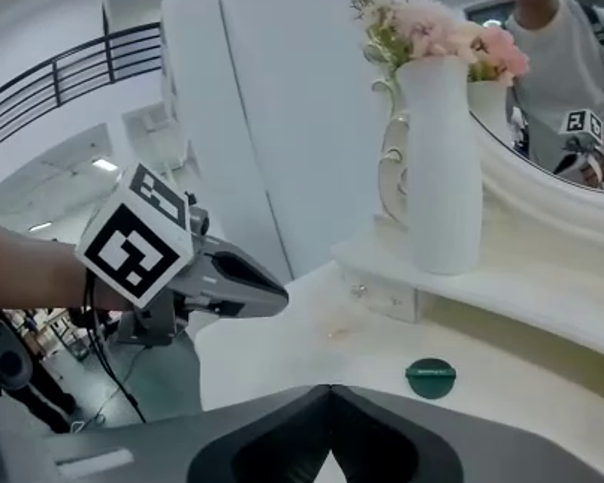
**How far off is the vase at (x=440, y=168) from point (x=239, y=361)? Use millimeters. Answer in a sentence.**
The distance separating point (x=239, y=361) and the vase at (x=440, y=168) is roughly 396 mm.

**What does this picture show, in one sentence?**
A wrist-level view of a cream vanity table with a flower vase and mirror, with a second marker-tagged gripper reaching in from the left.

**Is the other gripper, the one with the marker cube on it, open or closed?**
Looks closed, or nearly so

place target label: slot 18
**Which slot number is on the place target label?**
Slot 18

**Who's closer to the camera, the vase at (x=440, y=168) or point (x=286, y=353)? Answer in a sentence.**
Measured from the camera, the closer of the vase at (x=440, y=168) and point (x=286, y=353) is the vase at (x=440, y=168).

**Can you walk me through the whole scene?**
A cream dressing table with a raised shelf and a mirror fills the right side, with a tall white vase of pink flowers on the shelf and a dark green round object on the tabletop. On the left, an arm extends in with a grey gripper carrying a white cube with black and white markers. Behind it is a bright indoor space with a black-railed balcony.

